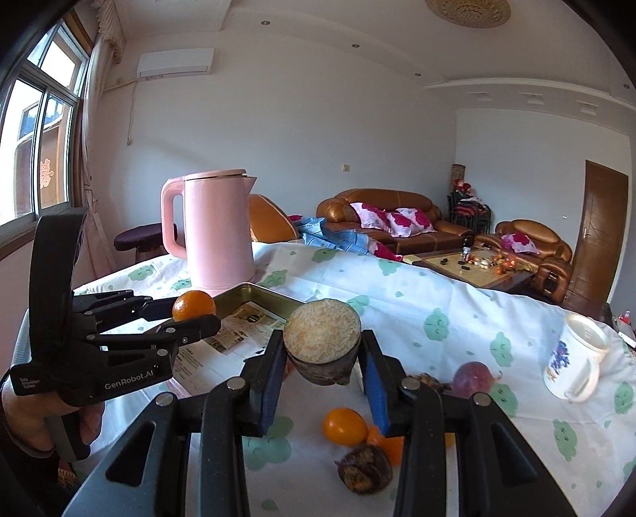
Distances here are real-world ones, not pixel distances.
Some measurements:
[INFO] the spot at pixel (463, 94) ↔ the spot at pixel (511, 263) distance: 3.25 m
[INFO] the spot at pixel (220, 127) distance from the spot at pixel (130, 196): 1.15 m
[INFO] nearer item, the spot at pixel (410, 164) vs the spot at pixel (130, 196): the spot at pixel (130, 196)
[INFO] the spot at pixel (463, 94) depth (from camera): 2.73 m
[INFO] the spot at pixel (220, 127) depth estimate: 2.01 m
